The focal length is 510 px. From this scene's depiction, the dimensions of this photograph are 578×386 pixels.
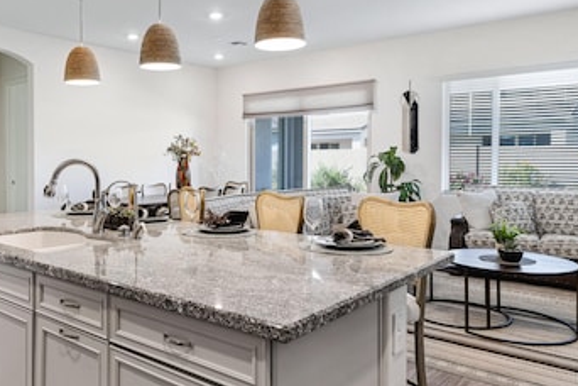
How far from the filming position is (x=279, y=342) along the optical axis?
1.21 meters

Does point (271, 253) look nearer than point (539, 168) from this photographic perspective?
Yes

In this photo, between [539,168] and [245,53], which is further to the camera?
[245,53]

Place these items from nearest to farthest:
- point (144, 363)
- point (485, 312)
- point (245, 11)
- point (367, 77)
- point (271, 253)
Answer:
point (144, 363), point (271, 253), point (485, 312), point (245, 11), point (367, 77)

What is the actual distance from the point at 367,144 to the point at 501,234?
3.24 meters

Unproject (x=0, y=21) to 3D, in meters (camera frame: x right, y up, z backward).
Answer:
(-3.26, 1.94, -5.25)

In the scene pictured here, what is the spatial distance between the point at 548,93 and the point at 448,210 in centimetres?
169

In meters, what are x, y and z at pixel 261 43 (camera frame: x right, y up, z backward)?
(-0.13, 0.65, -2.17)

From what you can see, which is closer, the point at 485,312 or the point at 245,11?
the point at 485,312

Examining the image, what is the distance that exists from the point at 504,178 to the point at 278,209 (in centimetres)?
419

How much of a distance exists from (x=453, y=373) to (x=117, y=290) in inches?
92.1

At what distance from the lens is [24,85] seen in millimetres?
6396

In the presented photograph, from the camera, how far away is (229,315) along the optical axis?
3.95 ft

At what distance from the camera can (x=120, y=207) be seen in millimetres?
2424

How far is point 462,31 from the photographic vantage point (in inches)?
249

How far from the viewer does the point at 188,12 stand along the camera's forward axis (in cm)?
521

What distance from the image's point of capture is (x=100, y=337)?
5.05 ft

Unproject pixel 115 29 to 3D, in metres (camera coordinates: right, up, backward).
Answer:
(-2.09, 1.96, -5.76)

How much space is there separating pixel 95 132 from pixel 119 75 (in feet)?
3.04

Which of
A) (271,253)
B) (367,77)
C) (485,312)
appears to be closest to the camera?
(271,253)

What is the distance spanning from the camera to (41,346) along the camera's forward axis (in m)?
1.74

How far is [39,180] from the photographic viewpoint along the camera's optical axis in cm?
593

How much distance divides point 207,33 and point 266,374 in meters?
5.53
